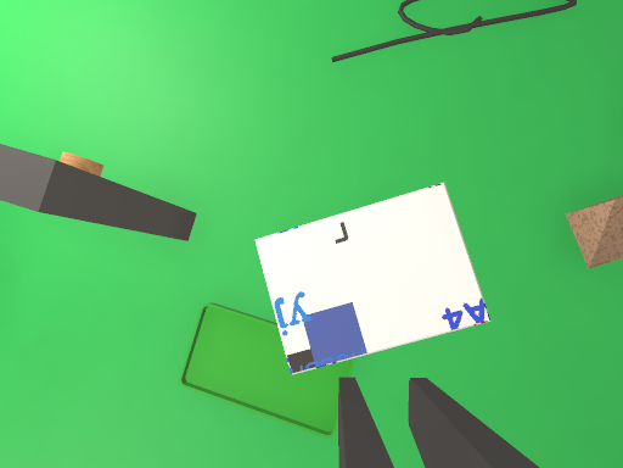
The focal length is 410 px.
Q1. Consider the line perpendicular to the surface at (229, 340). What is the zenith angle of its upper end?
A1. 0 deg

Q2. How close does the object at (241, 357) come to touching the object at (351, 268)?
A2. 0.004 metres

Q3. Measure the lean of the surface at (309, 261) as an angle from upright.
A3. 90 deg

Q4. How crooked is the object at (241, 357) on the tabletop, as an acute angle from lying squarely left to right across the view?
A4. 16 deg

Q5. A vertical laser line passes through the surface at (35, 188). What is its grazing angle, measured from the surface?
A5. 90 deg

